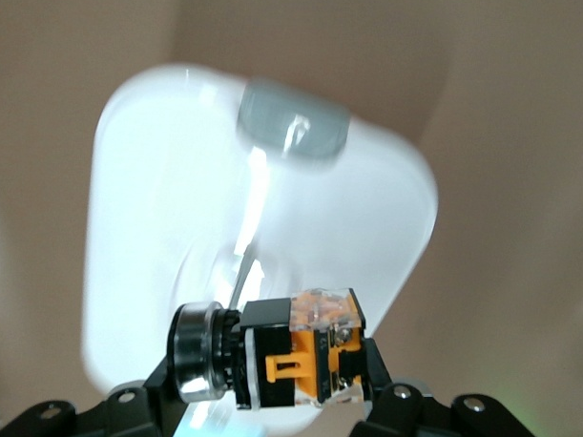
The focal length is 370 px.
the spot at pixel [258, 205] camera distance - 25.7 cm
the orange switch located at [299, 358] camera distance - 12.1 cm
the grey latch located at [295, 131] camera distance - 22.4 cm
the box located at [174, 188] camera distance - 25.3 cm
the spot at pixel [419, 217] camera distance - 25.5 cm
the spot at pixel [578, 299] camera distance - 47.8 cm
